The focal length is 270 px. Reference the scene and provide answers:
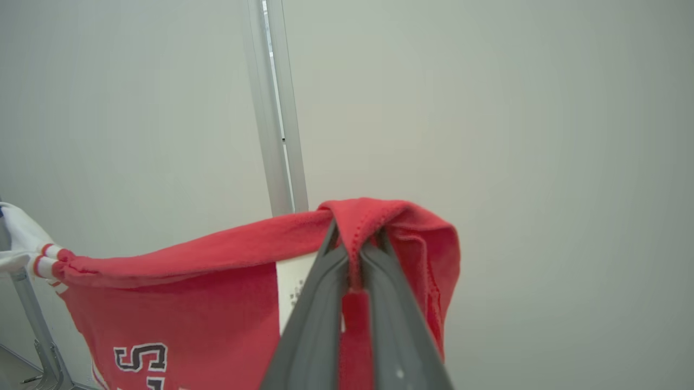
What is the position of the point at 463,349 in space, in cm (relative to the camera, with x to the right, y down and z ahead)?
(20.5, 27.3, 46.7)

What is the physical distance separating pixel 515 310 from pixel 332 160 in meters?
0.392

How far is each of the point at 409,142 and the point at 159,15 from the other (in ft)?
1.824

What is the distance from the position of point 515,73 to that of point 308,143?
336 millimetres

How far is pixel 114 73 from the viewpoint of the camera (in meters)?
0.566

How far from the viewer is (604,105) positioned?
0.353 m

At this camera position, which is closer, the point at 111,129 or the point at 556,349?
the point at 556,349

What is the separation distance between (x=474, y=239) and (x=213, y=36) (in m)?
0.589

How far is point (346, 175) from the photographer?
1.534 feet

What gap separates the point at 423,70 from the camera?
40.7cm

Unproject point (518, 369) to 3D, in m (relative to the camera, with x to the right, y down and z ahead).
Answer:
(0.294, 0.300, 0.447)

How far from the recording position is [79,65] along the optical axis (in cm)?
58.9

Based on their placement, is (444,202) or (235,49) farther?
(235,49)

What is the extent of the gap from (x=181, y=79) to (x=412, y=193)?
19.73 inches

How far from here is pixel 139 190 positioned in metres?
0.606

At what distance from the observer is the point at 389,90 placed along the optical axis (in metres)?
0.425

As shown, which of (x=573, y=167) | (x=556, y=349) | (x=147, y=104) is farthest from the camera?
(x=147, y=104)

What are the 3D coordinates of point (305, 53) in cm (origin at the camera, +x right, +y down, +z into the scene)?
(-7.0, -23.8, 45.0)

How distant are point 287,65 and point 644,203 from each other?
583 mm

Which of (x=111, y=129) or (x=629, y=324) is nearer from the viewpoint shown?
(x=629, y=324)

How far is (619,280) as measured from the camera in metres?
0.383

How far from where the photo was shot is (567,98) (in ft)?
1.192

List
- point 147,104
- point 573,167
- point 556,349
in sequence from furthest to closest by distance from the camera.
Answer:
1. point 147,104
2. point 556,349
3. point 573,167
